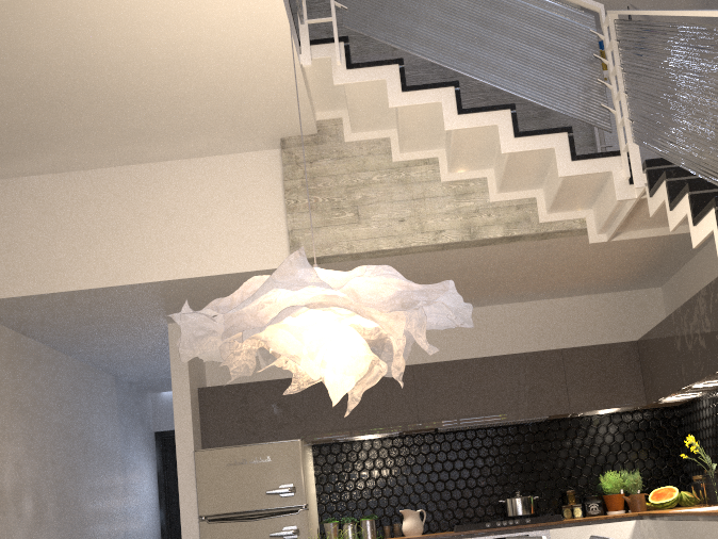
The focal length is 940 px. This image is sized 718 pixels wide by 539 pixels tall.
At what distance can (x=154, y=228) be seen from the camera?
634 cm

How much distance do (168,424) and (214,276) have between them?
16.0 ft

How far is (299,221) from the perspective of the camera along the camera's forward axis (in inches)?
240

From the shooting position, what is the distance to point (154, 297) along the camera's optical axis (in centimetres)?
664

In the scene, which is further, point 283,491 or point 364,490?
point 364,490

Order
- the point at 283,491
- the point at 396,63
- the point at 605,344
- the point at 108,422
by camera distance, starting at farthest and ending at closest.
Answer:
the point at 108,422 > the point at 605,344 > the point at 283,491 > the point at 396,63

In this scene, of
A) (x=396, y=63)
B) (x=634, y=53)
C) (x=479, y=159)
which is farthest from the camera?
(x=479, y=159)

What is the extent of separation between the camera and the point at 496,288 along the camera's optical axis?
7.38 meters

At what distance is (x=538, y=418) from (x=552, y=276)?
1.16 m

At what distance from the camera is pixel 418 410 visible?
24.4 ft

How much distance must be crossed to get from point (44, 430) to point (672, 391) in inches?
190

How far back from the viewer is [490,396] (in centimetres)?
744

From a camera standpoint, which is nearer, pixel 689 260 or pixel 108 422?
pixel 689 260

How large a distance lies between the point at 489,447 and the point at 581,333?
1.24m

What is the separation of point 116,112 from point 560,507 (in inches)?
180

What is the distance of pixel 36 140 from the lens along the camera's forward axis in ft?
19.5

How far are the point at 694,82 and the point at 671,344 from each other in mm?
3042

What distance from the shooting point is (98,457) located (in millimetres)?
8687

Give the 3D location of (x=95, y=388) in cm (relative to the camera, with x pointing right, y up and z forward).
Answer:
(-247, -112, 886)

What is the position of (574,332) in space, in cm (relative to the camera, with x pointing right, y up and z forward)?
(182, -53, 788)

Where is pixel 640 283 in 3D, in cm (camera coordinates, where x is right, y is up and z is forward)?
(233, -12, 773)

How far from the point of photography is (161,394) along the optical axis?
10.8m

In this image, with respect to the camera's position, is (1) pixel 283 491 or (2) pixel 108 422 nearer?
(1) pixel 283 491
